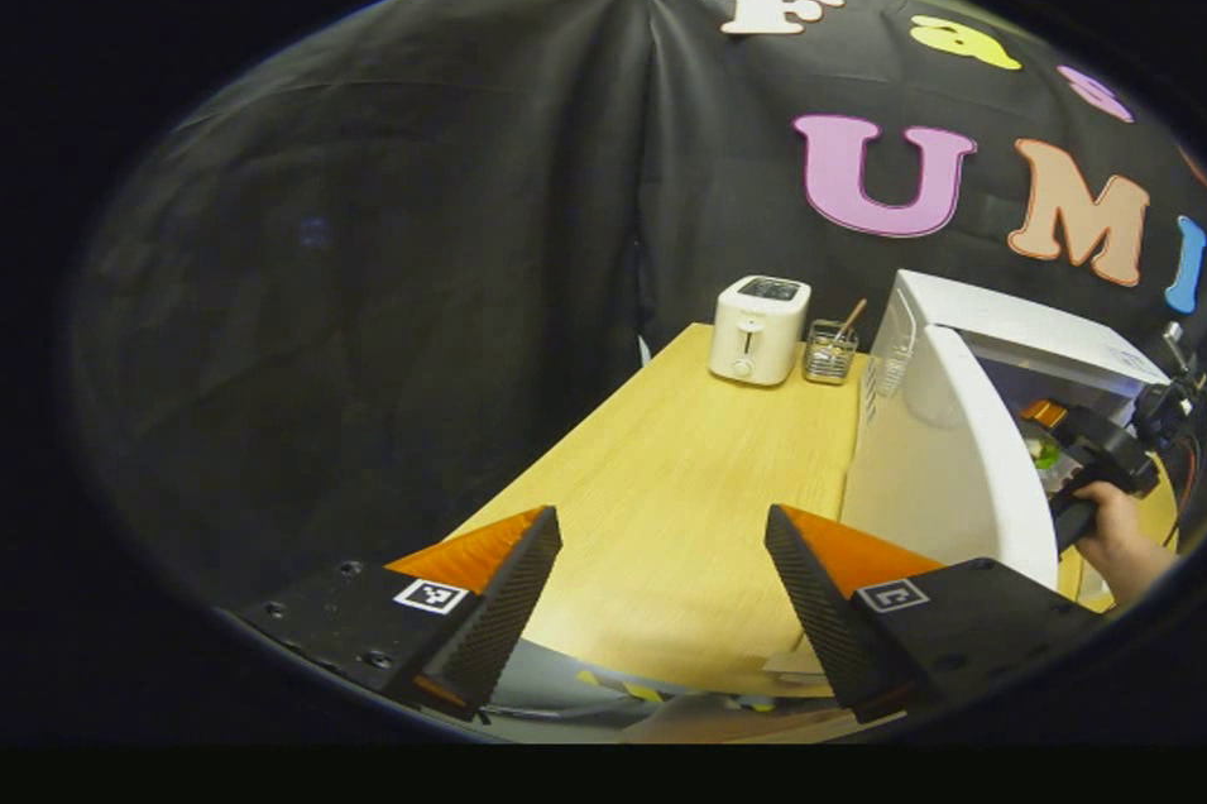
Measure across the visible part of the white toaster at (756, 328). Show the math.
Real size ≈ 12.7 cm
Edges: (716, 321), (800, 337)
Size in the image = √((800 − 716)² + (337 − 321)²) = 86 px
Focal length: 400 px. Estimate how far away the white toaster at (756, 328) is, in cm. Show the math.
Depth = focal length × real size / size in the image = 400 × 12.7 / 86 = 59.1 cm
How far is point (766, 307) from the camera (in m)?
0.542
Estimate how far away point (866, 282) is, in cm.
65.6
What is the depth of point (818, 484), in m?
0.415
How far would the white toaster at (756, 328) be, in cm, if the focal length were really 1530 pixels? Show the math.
Depth = focal length × real size / size in the image = 1530 × 12.7 / 86 = 225.9 cm
